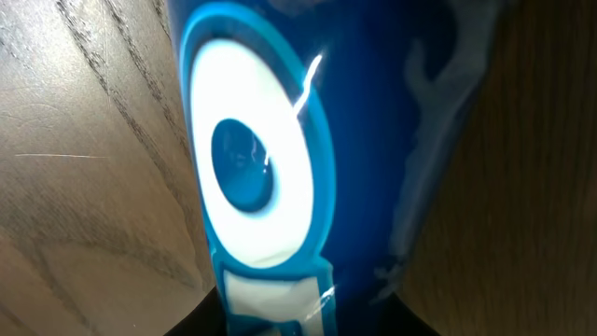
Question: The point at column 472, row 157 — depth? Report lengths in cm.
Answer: 8.4 cm

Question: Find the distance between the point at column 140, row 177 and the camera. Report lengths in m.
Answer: 0.084 m

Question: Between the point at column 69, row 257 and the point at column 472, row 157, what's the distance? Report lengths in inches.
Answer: 5.0 in

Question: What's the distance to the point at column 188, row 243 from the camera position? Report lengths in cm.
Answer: 9.6 cm

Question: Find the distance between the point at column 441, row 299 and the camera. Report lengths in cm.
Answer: 11.5 cm

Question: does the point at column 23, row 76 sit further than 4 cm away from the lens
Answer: yes

